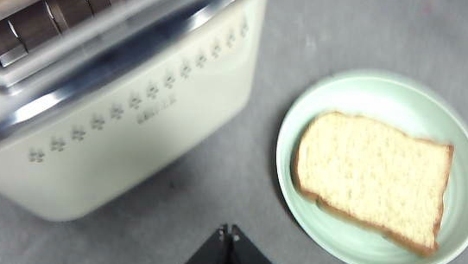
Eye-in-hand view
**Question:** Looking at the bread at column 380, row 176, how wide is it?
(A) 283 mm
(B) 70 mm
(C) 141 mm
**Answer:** C

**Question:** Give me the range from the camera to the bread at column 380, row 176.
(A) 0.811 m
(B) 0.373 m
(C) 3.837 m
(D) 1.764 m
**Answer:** B

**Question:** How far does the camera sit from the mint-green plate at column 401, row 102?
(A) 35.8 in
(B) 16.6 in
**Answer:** B

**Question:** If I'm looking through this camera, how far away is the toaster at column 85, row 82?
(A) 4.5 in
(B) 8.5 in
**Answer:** B

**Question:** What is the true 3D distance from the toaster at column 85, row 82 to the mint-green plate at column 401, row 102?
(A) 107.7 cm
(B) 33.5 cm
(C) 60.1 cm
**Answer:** B

